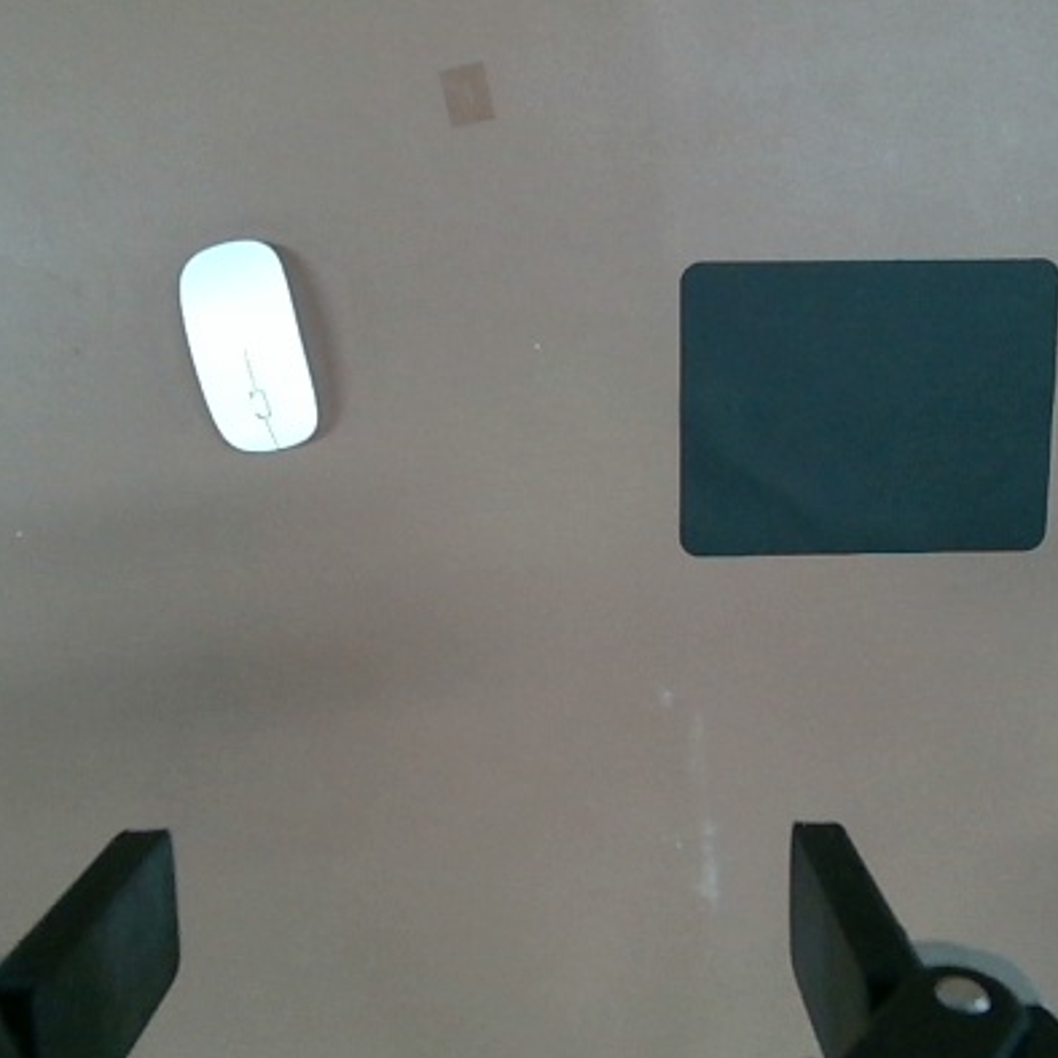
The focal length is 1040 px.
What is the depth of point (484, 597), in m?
0.593
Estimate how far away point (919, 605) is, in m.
0.596
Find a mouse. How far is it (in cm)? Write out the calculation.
Pixel: (237, 304)
Opposite edges: (221, 242), (271, 449)
Span in pixels = √((271 - 221)² + (449 - 242)²) = 213 px
Physical span ≈ 11.3 cm
Distance = focal length × physical span / span in pixels = 1040 × 11.3 / 213 = 55.2 cm
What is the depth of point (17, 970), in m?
0.115
